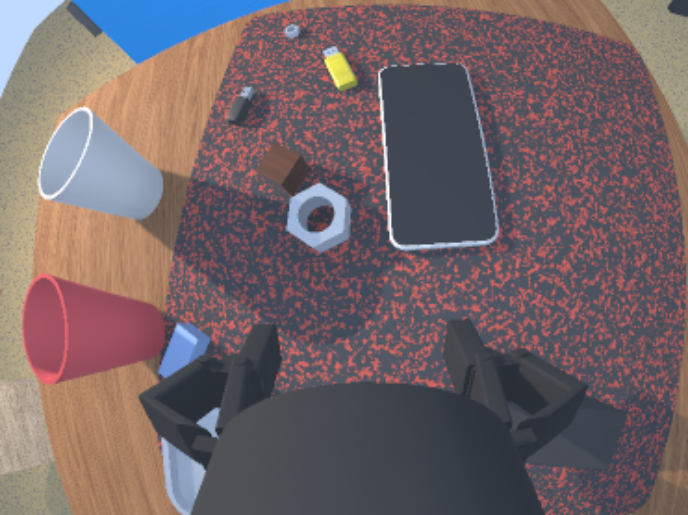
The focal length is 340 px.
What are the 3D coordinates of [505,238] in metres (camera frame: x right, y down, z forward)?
(0.110, -0.013, 0.210)

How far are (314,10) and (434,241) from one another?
0.885ft

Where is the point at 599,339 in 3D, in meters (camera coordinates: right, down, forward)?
(0.180, 0.061, 0.184)

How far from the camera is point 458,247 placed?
0.707 ft

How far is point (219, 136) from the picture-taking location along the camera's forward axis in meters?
0.27

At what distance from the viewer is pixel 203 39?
304 mm

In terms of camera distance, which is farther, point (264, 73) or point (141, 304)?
point (264, 73)

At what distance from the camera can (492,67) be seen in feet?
0.76

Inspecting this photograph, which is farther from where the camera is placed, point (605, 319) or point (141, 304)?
point (141, 304)

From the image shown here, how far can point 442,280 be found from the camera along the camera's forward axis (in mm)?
214

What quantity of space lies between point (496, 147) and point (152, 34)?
26.64 inches

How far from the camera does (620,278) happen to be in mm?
187

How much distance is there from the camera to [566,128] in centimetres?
21.2

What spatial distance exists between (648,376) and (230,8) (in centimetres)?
79.0

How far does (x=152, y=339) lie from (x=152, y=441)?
102mm

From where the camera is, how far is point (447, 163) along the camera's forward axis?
0.22 metres

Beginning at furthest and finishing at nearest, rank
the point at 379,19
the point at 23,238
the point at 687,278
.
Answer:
the point at 23,238 → the point at 379,19 → the point at 687,278
